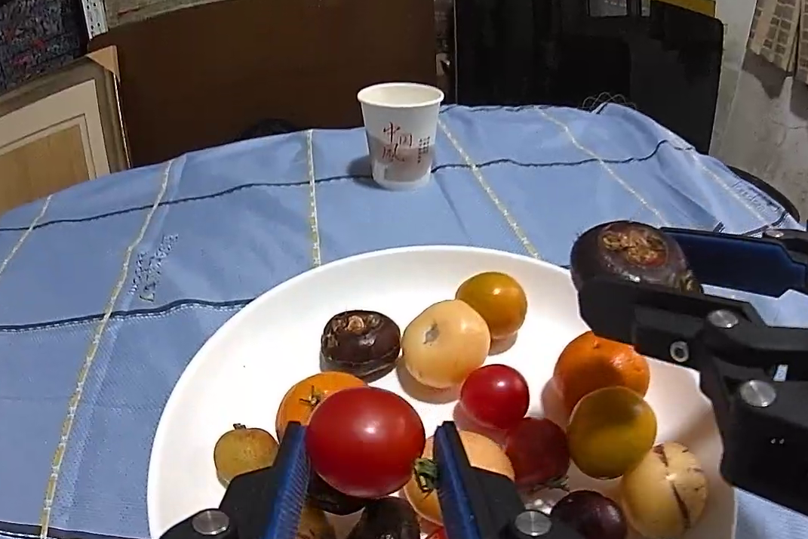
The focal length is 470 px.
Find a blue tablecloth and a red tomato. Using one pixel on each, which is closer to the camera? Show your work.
Blue tablecloth: pixel (74, 292), depth ~ 31.8 cm
Red tomato: pixel (366, 444), depth ~ 10.6 cm
Compare the depths: 10.6 < 31.8
Answer: red tomato
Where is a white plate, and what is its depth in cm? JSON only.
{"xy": [225, 398], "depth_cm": 21.2}
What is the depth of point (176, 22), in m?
0.91
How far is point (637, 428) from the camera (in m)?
0.15
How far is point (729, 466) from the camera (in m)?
0.06
